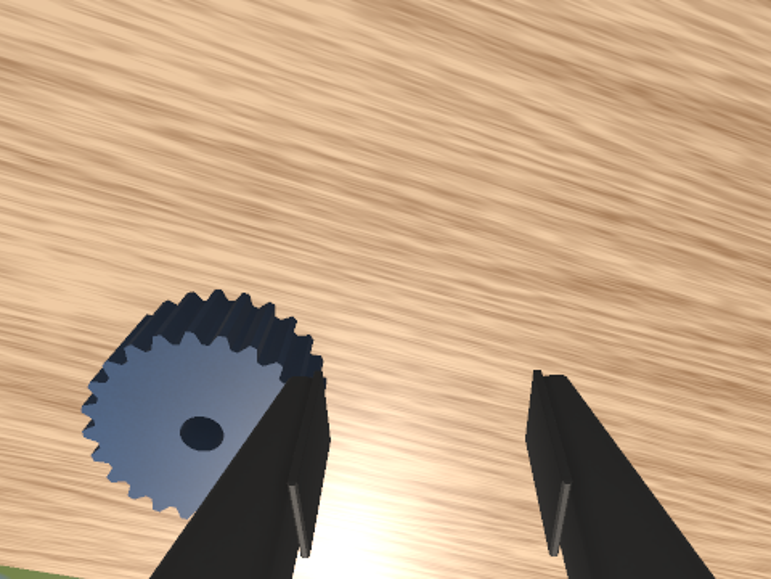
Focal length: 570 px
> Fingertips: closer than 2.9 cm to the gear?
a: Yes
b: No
b
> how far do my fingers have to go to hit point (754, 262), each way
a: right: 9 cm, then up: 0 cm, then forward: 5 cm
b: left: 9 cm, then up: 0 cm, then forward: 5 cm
a
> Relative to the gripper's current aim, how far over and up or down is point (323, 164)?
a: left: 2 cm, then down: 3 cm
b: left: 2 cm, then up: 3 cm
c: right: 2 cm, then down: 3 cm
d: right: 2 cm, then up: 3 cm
b
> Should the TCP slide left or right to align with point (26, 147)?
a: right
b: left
b
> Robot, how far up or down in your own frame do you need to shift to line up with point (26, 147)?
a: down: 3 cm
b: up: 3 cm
b
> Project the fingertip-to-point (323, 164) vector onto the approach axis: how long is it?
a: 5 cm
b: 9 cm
a
